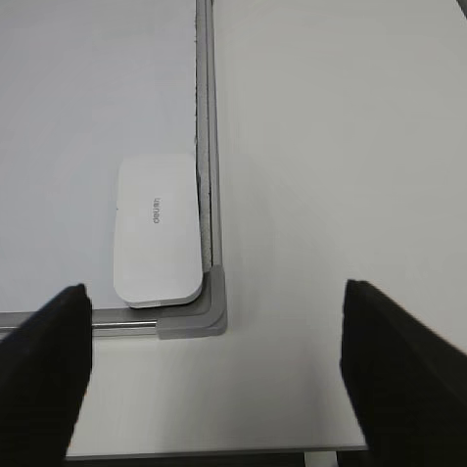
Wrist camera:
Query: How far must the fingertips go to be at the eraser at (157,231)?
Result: About 194 mm from the eraser at (157,231).
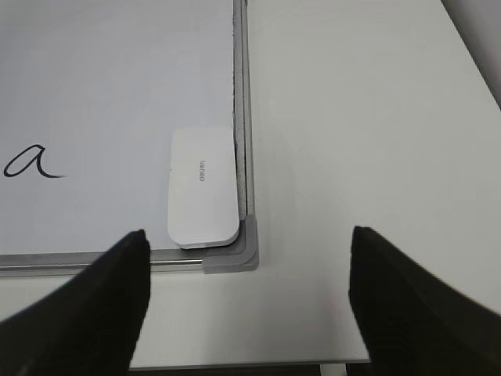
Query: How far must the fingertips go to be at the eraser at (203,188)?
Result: About 193 mm from the eraser at (203,188).
